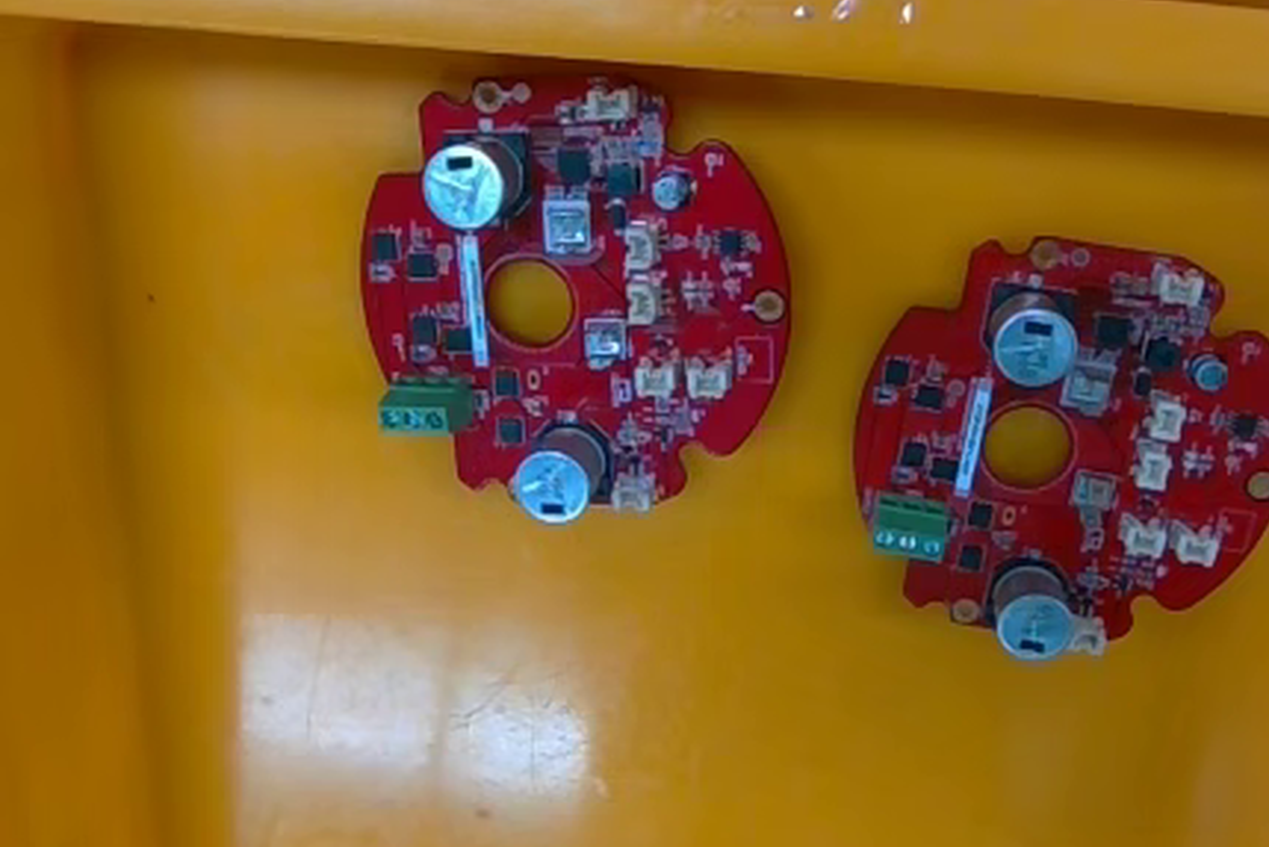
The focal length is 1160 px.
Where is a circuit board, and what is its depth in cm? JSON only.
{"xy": [1173, 455], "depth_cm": 24.6}
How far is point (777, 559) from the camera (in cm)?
27.2
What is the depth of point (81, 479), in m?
0.254
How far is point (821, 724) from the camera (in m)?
0.288
